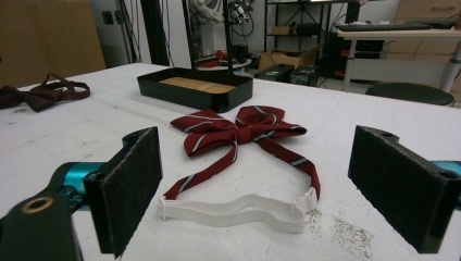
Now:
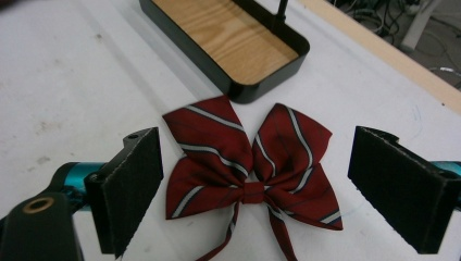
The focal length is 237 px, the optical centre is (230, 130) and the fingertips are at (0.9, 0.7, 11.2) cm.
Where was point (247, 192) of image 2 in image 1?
[239, 131]
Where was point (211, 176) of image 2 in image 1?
[212, 132]
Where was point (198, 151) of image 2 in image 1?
[199, 125]
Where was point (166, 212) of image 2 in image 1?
[187, 152]
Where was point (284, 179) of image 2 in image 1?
[260, 123]
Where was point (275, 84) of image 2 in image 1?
[239, 99]
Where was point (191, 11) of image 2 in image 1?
[182, 82]
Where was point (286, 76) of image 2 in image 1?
[245, 96]
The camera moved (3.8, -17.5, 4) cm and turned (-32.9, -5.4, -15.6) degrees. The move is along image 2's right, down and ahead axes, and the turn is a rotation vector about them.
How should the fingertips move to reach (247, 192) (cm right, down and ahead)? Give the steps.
Match in image 1: (239, 131)
Lens distortion: small
With the camera's turn undone = (239, 131) rotated by (32.9, 5.4, 15.6) degrees = (286, -14)
Shift in y = -14 - 192 = -206 px
Pixels from centre = -14 - 130 = -144 px
Depth = (focal length × move down - pixels from centre × move ahead) / shift = (237 × (-17.5) - (-144) × 4) / (-206) = (-4147.5 - (-576)) / (-206) = -3571.5 / (-206) = 17.3 cm
Right of the camera = (x - centre x) × depth / focal length = (247 - 230) × 17.3 / 237 = 1.2 cm
Down from the camera = (y - centre y) × depth / focal length = (192 - 130) × 17.3 / 237 = 4.5 cm
From the fingertips = (right, down, depth) - fingertips = (1.2, 4.5, 17.3) - (0.9, 0.7, 11.2) = (0.3, 3.8, 6.1) cm
Between the fingers? no
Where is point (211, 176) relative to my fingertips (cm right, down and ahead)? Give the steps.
Match in image 1: (212, 132)
Lens distortion: small
With the camera's turn undone = (212, 132) rotated by (32.9, 5.4, 15.6) degrees = (255, -21)
Shift in y = -21 - 176 = -197 px
Pixels from centre = -21 - 130 = -151 px
Depth = (focal length × move down - pixels from centre × move ahead) / shift = (237 × (-17.5) - (-151) × 4) / (-197) = (-4147.5 - (-604)) / (-197) = -3543.5 / (-197) = 18.0 cm
Right of the camera = (x - centre x) × depth / focal length = (211 - 230) × 18.0 / 237 = -1.4 cm
Down from the camera = (y - centre y) × depth / focal length = (176 - 130) × 18.0 / 237 = 3.5 cm
From the fingertips = (right, down, depth) - fingertips = (-1.4, 3.5, 18.0) - (0.9, 0.7, 11.2) = (-2.3, 2.8, 6.8) cm
Between the fingers? no
